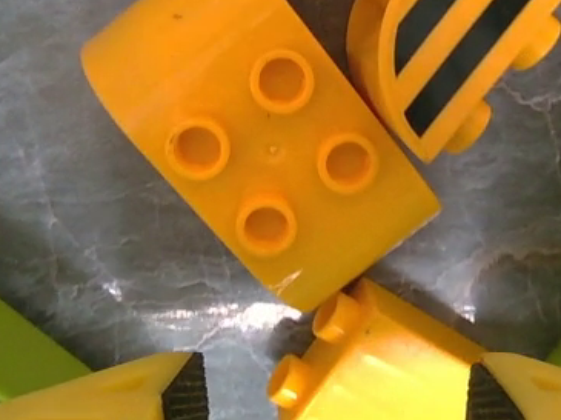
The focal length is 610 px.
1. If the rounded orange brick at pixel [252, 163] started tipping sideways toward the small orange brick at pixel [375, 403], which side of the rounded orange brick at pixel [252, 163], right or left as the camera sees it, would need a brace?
right
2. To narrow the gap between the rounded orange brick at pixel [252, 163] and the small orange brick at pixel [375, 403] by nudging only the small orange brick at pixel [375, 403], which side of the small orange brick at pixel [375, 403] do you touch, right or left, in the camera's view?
right
